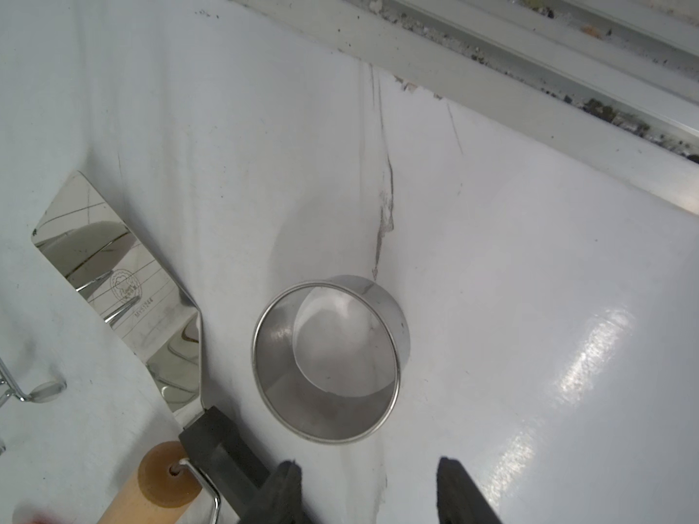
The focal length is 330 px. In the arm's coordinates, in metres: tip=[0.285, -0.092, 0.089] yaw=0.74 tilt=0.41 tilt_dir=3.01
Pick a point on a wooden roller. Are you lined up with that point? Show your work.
Wooden roller: at (159, 491)
Spot straight below the gripper: (413, 374)
Offset right in the picture ≈ -0.138 m
Offset up in the picture ≈ -0.070 m
Picture right, in the arm's axes = (cos(yaw), sin(yaw)) = (cos(0.74), sin(0.74)) = (0.738, 0.674)
Picture up, in the arm's axes = (-sin(yaw), cos(yaw)) = (-0.674, 0.738)
Move = offset right * picture right + offset up * picture up = -0.138 * (0.738, 0.674) + (-0.070) * (-0.674, 0.738) = (-0.055, -0.145) m
Goal = tip + move = (0.285, -0.092) + (-0.055, -0.145) = (0.230, -0.237) m
Length of the move = sqrt((-0.055)^2 + (-0.145)^2) = 0.155 m
Lined up (within 0.02 m)? 0.155 >= 0.02, so no
